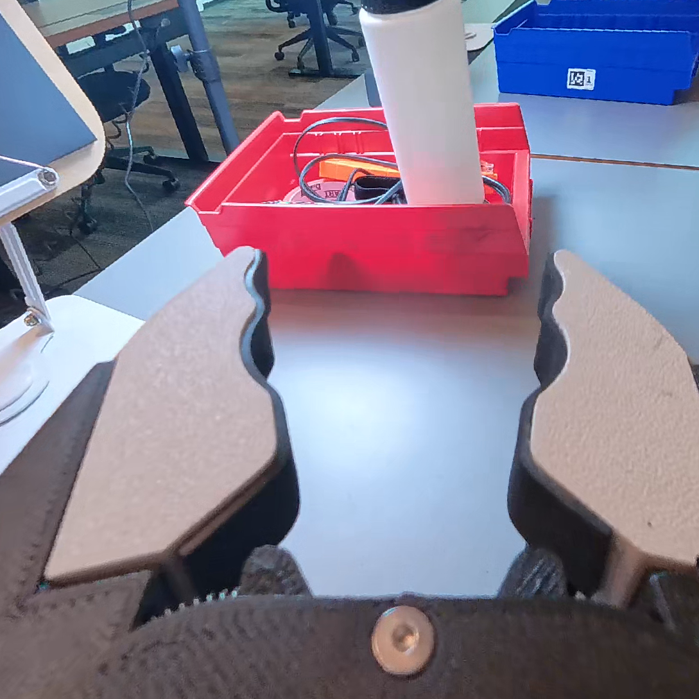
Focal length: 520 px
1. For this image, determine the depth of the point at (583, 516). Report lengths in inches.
The camera is separated from the point at (583, 516) by 2.6 in.
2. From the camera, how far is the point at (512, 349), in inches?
In this image, the depth of the point at (512, 349) is roughly 16.0 in.
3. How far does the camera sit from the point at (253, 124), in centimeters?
The camera is separated from the point at (253, 124) by 281.3 cm.
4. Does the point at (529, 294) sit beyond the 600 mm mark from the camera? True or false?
false
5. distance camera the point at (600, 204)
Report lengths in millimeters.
From where the picture was taken, the point at (600, 204) is about 523 mm away.
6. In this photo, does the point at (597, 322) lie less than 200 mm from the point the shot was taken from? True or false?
true
